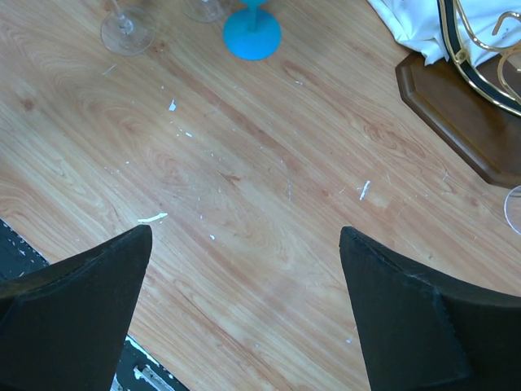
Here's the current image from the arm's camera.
Locate the blue goblet in 3D relative to the camera. Output x, y, z in mm, where the axes are x right, y down, z forward.

(-7, -202, 401)

